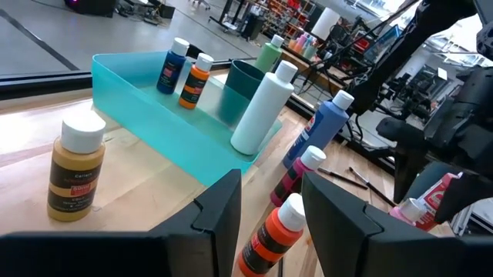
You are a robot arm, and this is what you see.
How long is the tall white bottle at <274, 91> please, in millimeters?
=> 170 mm
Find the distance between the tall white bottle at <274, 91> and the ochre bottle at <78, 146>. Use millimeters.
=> 262 mm
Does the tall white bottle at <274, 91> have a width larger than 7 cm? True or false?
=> false
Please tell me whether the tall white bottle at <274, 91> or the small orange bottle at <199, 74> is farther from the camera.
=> the small orange bottle
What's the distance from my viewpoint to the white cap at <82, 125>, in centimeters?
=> 18.2 cm
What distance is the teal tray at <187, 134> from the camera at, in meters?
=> 0.311 m
